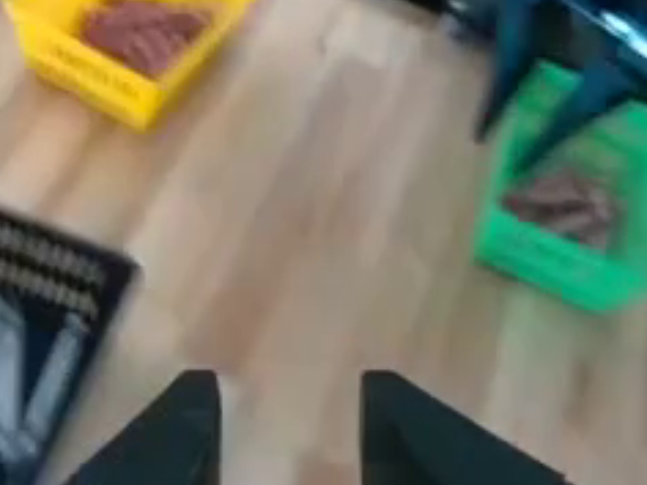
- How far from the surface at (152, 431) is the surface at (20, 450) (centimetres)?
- 35.7 cm
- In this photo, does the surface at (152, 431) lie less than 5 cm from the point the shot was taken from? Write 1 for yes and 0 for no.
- 0
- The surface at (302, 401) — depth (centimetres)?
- 47.9 cm
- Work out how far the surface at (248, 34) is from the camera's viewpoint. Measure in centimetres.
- 64.0 cm
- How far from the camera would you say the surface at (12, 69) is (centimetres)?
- 55.4 cm
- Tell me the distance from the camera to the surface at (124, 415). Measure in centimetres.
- 44.4 cm
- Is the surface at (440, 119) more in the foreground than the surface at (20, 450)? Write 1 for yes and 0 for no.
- 0
